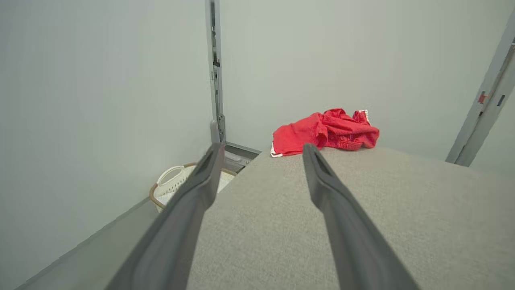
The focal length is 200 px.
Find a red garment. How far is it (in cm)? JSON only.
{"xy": [333, 130], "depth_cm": 46.5}
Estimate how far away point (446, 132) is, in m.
0.640
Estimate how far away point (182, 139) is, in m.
0.787
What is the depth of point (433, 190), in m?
0.332
